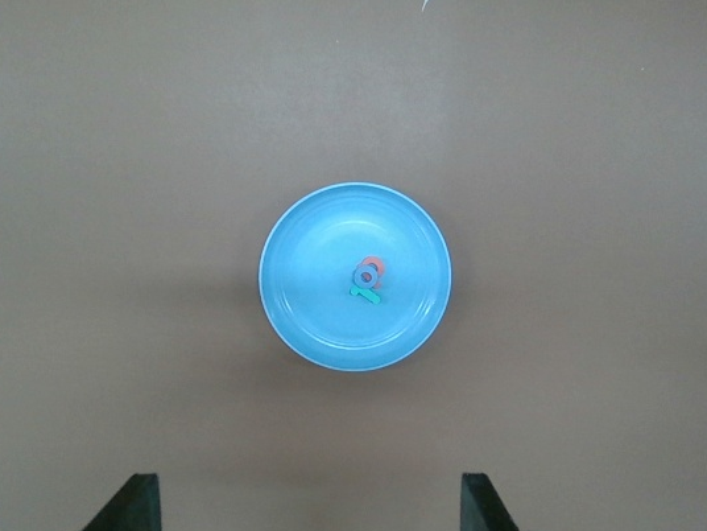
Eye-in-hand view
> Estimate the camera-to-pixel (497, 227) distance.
54.9 centimetres.
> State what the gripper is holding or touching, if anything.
Nothing visible
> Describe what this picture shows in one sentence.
A round blue plate with a few small colourful pieces on it sits on a plain greyish-brown surface, with two dark gripper fingers at the bottom edge.
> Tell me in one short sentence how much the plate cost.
The photo can't show what the plate cost.
